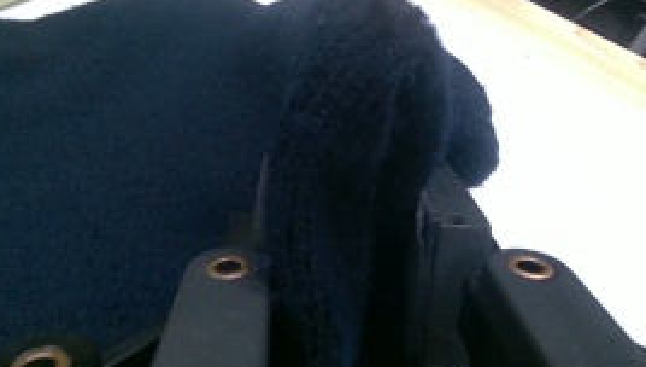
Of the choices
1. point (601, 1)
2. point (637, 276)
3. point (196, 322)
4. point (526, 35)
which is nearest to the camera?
point (196, 322)

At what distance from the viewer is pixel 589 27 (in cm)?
152.6

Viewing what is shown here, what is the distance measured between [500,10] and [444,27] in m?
0.074

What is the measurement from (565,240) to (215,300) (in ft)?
0.608

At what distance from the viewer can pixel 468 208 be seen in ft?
0.274

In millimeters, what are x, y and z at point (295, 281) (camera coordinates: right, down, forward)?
(-4, 14, 73)

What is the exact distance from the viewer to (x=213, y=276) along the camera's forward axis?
75mm

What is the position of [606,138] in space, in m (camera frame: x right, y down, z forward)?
(0.140, -0.022, 0.262)

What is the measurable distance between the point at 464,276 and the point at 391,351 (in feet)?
0.058

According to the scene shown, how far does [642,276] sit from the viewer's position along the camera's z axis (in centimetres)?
21.1

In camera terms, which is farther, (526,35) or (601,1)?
(601,1)

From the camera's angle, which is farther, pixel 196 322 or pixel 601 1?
pixel 601 1

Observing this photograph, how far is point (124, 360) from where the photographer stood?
2.62 inches

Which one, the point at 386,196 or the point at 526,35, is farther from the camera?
the point at 526,35

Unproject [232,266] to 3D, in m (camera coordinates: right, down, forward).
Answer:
(-0.014, 0.013, 0.079)

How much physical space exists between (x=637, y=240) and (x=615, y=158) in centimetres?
4.9

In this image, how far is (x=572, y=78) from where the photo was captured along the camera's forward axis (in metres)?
0.293

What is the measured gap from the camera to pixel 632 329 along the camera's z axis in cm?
19.4

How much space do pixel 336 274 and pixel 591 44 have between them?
1.123 feet

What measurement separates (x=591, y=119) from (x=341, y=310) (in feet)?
0.799

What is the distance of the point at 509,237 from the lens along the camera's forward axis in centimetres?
21.2

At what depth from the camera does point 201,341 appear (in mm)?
61

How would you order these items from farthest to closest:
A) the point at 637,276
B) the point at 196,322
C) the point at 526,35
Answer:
the point at 526,35 → the point at 637,276 → the point at 196,322
